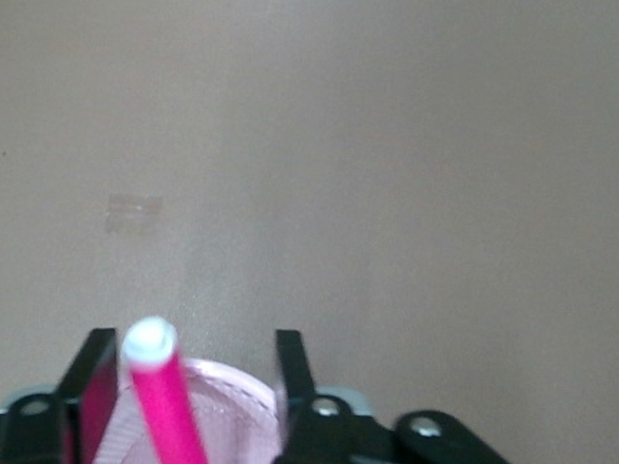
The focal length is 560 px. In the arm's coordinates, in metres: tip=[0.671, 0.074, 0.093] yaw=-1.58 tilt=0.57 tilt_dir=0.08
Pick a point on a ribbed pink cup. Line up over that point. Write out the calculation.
Ribbed pink cup: pixel (234, 423)
Going straight down, the gripper lands at: (197, 362)
Gap right in the picture: about 0.009 m
Gap up in the picture: about -0.016 m
Picture right, in the arm's axes = (cos(yaw), sin(yaw)) = (cos(-1.58), sin(-1.58)) = (-0.009, -1.000)
Picture up, in the arm's axes = (-sin(yaw), cos(yaw)) = (1.000, -0.009)
Move = gap right * picture right + gap up * picture up = 0.009 * (-0.009, -1.000) + (-0.016) * (1.000, -0.009) = (-0.016, -0.009) m
New position = tip + move = (0.671, 0.074) + (-0.016, -0.009) = (0.655, 0.065) m
Length of the move = sqrt((-0.016)^2 + (-0.009)^2) = 0.018 m
Already lined up (within 0.02 m)? 0.018 < 0.02, so yes
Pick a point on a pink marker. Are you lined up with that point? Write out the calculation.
Pink marker: pixel (168, 408)
Going straight down, the gripper lands at: (197, 362)
Gap right in the picture: about -0.008 m
Gap up in the picture: about -0.013 m
Picture right, in the arm's axes = (cos(yaw), sin(yaw)) = (cos(-1.58), sin(-1.58)) = (-0.009, -1.000)
Picture up, in the arm's axes = (-sin(yaw), cos(yaw)) = (1.000, -0.009)
Move = gap right * picture right + gap up * picture up = -0.008 * (-0.009, -1.000) + (-0.013) * (1.000, -0.009) = (-0.013, 0.008) m
New position = tip + move = (0.671, 0.074) + (-0.013, 0.008) = (0.658, 0.082) m
Length of the move = sqrt((-0.013)^2 + 0.008^2) = 0.015 m
Lined up (within 0.02 m)? 0.015 < 0.02, so yes
